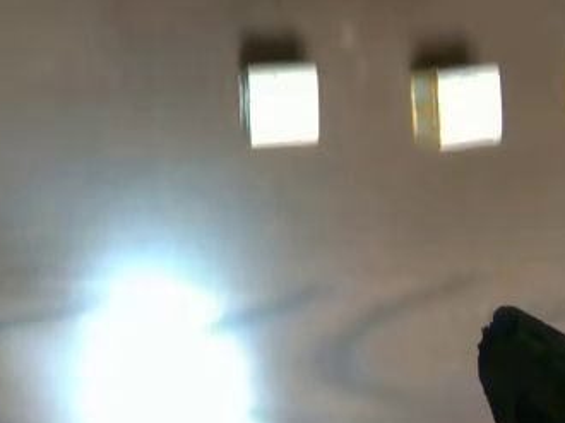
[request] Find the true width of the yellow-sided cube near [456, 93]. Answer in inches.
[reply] 1.5 inches.
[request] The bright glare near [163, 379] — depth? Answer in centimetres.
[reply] 28.3 centimetres.
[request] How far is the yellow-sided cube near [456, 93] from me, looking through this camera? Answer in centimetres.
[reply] 24.8 centimetres.
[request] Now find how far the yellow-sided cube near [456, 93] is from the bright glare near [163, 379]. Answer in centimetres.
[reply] 19.9 centimetres.
